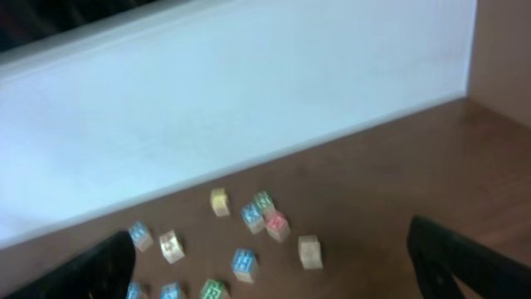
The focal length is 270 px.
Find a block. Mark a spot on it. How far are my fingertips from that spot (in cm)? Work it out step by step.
Where the fingertips would meet: pixel (262, 247), depth ~ 9.5 cm
Block: pixel (170, 245), depth ~ 49.5 cm
Ahead = object depth - fingertip depth = 49.5 - 9.5 = 40.0 cm
Right of the fingertips ~ -17.1 cm
Down from the fingertips ~ 14.4 cm
Distance = sqrt(ahead**2 + right**2 + down**2) = sqrt(40.0**2 + (-17.1)**2 + 14.4**2) = 45.8 cm
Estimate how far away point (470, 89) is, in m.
0.667
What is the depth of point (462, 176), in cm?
49.9
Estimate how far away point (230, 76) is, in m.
0.554
